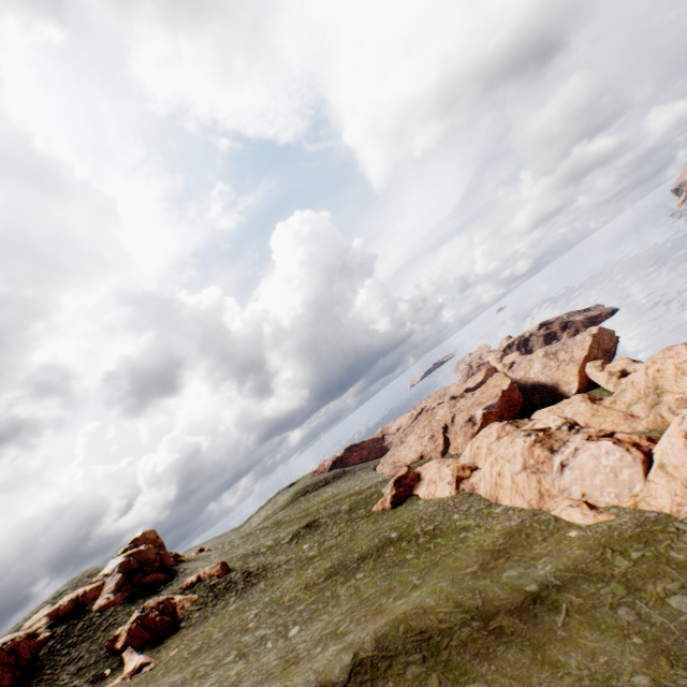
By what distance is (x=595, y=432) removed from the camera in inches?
1298

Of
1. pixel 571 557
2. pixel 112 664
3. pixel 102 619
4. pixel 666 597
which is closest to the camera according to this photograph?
pixel 666 597

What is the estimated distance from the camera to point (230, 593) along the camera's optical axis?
38500mm

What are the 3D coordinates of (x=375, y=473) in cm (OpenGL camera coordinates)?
(736, -3033, -7988)

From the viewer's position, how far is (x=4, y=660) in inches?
1304

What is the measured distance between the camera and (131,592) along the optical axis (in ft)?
134

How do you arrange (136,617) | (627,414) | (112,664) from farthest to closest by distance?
(627,414) → (136,617) → (112,664)

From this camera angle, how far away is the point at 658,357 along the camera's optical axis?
154 ft

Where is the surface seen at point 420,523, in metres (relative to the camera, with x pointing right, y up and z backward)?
(8.72, -20.43, -39.03)

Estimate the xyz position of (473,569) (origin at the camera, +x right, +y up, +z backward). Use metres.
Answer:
(9.28, -16.09, -24.45)

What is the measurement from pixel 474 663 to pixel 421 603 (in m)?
4.89

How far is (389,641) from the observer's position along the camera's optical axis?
699 inches

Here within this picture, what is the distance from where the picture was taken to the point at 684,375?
42812 mm

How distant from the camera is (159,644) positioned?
33.0 meters

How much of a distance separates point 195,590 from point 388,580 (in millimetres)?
24636

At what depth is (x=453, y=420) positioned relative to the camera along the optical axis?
78.4 metres

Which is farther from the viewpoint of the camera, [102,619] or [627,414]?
[627,414]

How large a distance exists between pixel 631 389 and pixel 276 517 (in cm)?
6761

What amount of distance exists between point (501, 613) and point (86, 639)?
139 feet

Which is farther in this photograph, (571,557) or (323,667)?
(571,557)

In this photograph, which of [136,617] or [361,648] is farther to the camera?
[136,617]

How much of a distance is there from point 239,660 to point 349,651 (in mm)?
12162

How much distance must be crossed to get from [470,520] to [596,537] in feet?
44.5
